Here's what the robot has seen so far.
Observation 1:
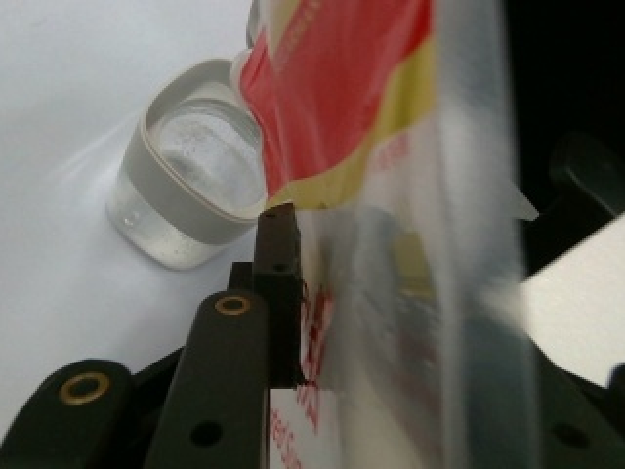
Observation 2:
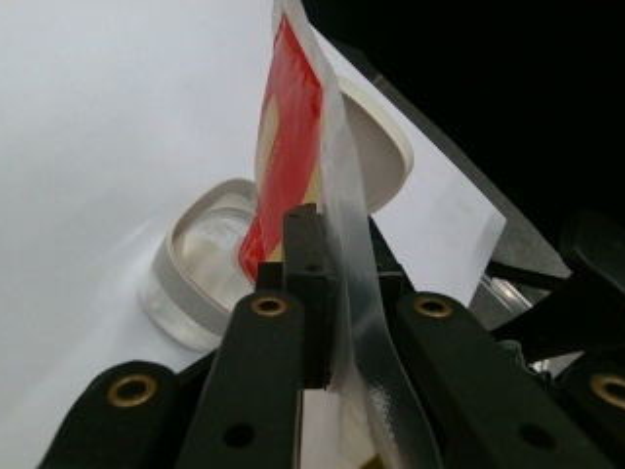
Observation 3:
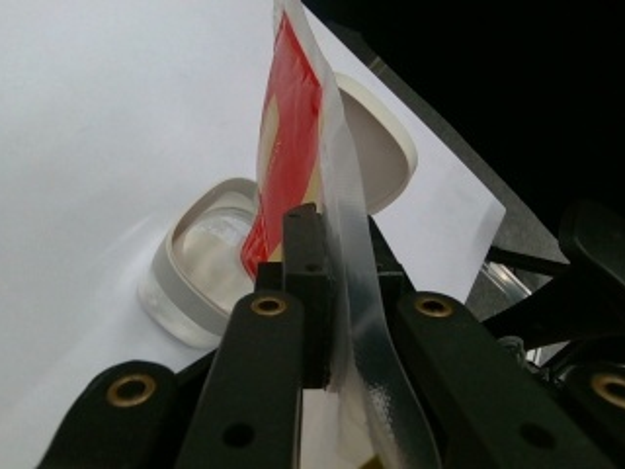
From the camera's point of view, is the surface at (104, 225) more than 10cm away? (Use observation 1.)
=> Yes.
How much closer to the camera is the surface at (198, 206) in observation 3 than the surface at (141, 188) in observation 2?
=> 9.4cm.
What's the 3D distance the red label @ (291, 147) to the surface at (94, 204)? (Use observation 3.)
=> 21.2cm.
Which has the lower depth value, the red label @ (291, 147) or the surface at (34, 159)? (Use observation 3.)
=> The red label @ (291, 147).
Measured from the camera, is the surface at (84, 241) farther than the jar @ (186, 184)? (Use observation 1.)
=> Yes.
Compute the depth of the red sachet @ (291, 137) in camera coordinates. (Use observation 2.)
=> 13.8cm.
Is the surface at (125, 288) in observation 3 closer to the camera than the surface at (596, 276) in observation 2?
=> Yes.
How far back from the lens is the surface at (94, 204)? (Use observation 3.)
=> 28.9cm.
